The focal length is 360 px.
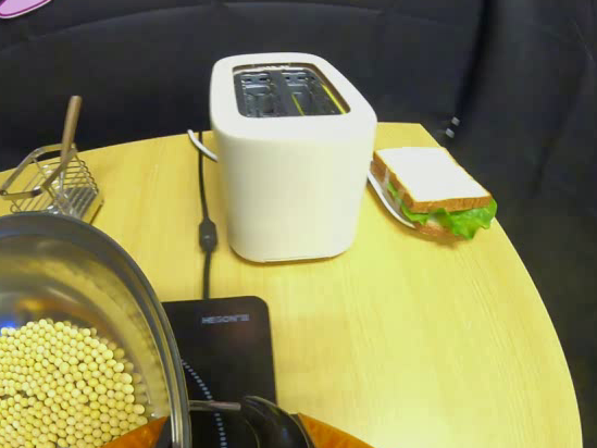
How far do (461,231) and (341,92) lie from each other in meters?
0.193

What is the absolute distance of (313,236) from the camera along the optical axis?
31.6 centimetres

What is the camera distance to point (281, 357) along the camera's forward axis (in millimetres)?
270

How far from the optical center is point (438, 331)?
29.2cm

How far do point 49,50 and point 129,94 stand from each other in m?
0.200

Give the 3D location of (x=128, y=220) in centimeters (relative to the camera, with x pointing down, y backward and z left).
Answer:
(-0.9, -39.2, 20.6)

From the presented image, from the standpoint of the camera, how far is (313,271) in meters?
0.340

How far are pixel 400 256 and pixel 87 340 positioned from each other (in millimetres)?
302

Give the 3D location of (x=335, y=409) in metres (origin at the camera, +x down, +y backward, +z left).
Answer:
(0.160, -0.236, -0.035)

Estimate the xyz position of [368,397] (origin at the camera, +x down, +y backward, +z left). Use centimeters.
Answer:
(15.3, -24.5, -6.2)

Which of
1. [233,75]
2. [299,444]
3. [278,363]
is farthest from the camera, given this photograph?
[233,75]

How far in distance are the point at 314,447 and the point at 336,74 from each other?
33.8 centimetres

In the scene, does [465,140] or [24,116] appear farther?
[465,140]

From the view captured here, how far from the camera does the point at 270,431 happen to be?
101 millimetres

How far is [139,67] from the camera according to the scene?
1.795ft

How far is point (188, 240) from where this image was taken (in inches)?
14.47

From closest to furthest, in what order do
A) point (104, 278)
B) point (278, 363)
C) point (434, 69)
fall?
point (104, 278) < point (278, 363) < point (434, 69)

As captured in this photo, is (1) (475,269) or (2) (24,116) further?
(2) (24,116)

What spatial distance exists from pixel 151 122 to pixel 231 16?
0.292 metres

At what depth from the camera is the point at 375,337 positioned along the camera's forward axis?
287 millimetres

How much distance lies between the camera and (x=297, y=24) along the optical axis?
0.563m

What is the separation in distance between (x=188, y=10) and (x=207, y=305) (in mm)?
570

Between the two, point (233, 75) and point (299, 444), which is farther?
point (233, 75)
